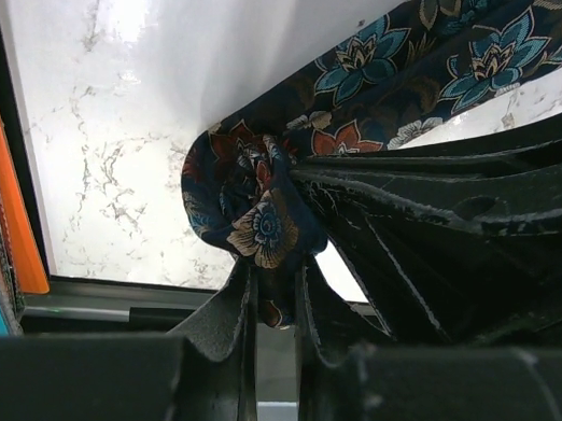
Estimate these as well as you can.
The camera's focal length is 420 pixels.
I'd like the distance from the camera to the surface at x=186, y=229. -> Around 8.7 inches.
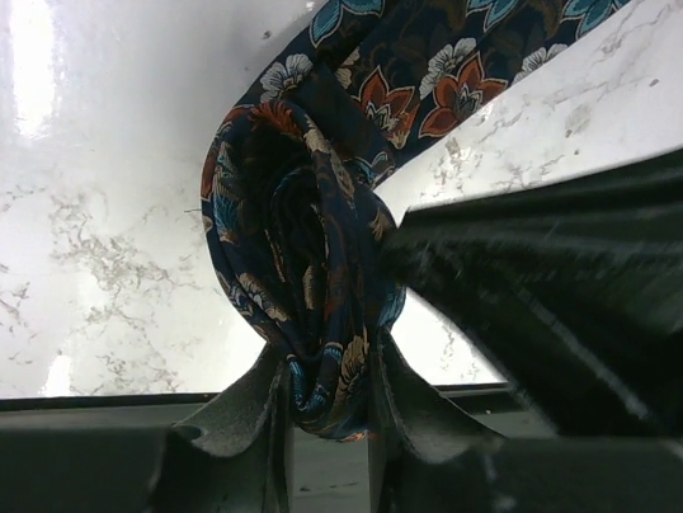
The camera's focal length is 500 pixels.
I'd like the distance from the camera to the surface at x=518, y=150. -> Around 8.6 inches.
